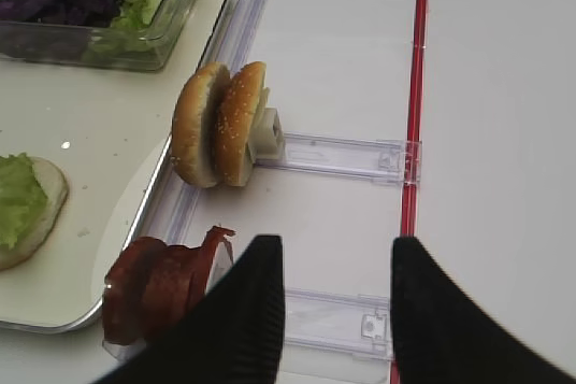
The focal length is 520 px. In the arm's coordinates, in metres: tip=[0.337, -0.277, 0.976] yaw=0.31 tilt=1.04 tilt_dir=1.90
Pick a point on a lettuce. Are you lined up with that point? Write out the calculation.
Lettuce: pixel (18, 196)
Where the gripper would land if lowered straight down: below the image
Error right in the image ≈ -0.223 m
Error up in the image ≈ 0.140 m
Image right, in the arm's axes = (cos(yaw), sin(yaw)) = (cos(0.31), sin(0.31)) = (0.952, 0.305)
Image up, in the arm's axes = (-sin(yaw), cos(yaw)) = (-0.305, 0.952)
Move = error right × image right + error up × image up = -0.223 × (0.952, 0.305) + 0.140 × (-0.305, 0.952) = (-0.255, 0.065) m
Target = tip + move = (0.337, -0.277) + (-0.255, 0.065) = (0.082, -0.212) m
Length of the move = √((-0.255)² + 0.065²) = 0.263 m
Lined up (within 0.02 m)? 0.263 ≥ 0.02, so no
